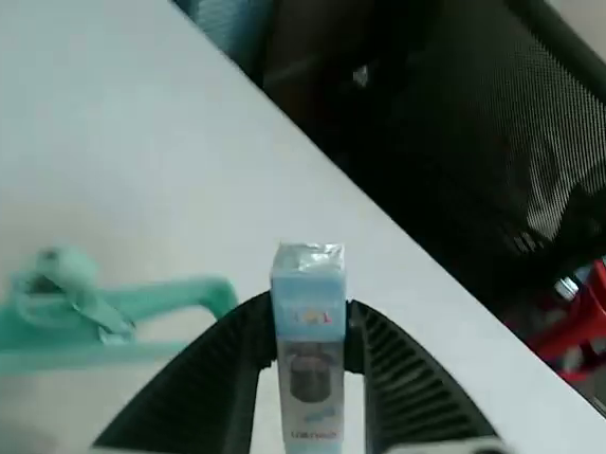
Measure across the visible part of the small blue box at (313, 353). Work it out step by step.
Physical span ≈ 1.9 cm
Edge pixels: (277, 353), (344, 353)
Span in pixels = 344 − 277 = 67 px
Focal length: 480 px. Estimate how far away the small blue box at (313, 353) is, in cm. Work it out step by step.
Depth = focal length × physical span / span in pixels = 480 × 1.9 / 67 = 13.6 cm
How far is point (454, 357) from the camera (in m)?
0.480
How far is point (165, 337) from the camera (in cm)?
38.0
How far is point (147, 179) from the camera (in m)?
0.447
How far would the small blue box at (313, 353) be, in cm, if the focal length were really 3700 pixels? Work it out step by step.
Depth = focal length × physical span / span in pixels = 3700 × 1.9 / 67 = 104.9 cm
